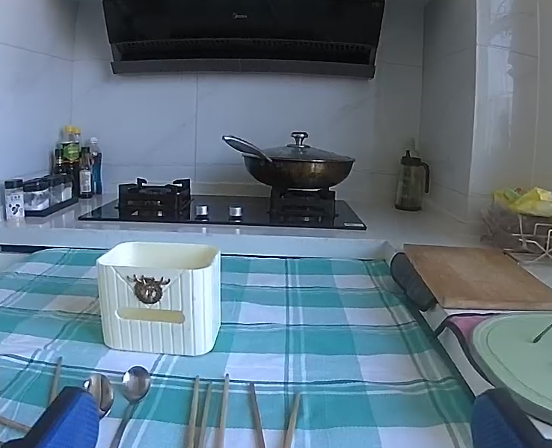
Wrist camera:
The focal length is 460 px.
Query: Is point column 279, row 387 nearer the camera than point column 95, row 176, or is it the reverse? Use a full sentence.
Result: Of point column 279, row 387 and point column 95, row 176, the shallower in depth is point column 279, row 387.
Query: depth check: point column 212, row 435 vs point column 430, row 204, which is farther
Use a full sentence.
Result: Of point column 212, row 435 and point column 430, row 204, the one farther from the camera is point column 430, row 204.
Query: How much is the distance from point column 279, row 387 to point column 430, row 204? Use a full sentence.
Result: The Euclidean distance from point column 279, row 387 to point column 430, row 204 measures 103cm.
